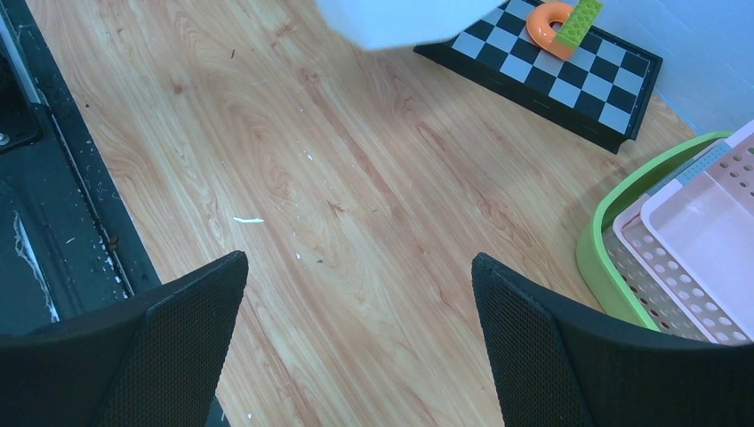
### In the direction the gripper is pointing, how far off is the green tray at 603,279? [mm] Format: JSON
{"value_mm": 122}

